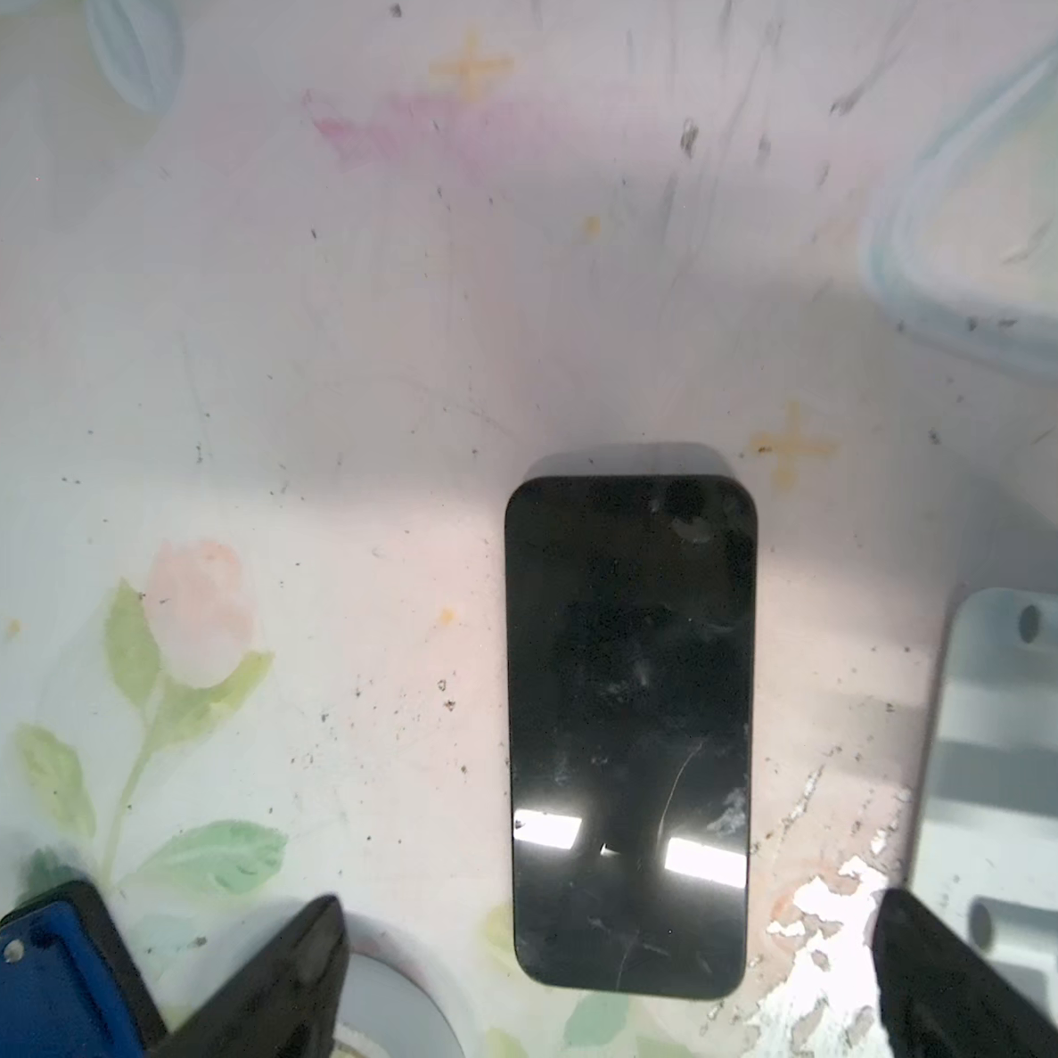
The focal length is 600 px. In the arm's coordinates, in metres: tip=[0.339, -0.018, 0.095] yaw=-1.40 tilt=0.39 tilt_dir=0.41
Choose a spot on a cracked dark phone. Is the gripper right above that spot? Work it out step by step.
Cracked dark phone: at (631, 554)
Going straight down, the gripper lands at: (626, 731)
Offset right in the image ~ 0.001 m
Offset up in the image ~ 0.048 m
Image right, in the arm's axes = (cos(yaw), sin(yaw)) = (cos(-1.40), sin(-1.40)) = (0.170, -0.985)
Image up, in the arm's axes = (-sin(yaw), cos(yaw)) = (0.985, 0.170)
Move = offset right * image right + offset up * image up = 0.001 * (0.170, -0.985) + 0.048 * (0.985, 0.170) = (0.047, 0.007) m
Target = tip + move = (0.339, -0.018) + (0.047, 0.007) = (0.386, -0.011) m
Distance to move = sqrt(0.047**2 + 0.007**2) = 0.048 m
Lined up (within 0.02 m)? 0.048 >= 0.02, so no
